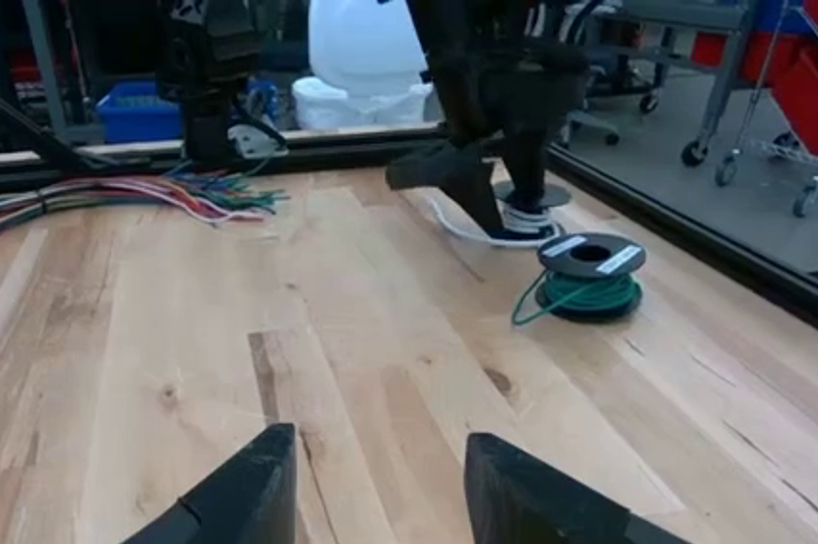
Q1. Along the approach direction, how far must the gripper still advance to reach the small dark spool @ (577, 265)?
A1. 11.6 inches along the approach axis.

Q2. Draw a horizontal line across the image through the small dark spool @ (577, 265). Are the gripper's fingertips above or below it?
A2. In the image, the gripper's fingertips are below the small dark spool @ (577, 265).

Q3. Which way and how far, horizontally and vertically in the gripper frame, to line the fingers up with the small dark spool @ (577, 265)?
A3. The gripper should go 5.9 inches to the right and 1.3 inches down.

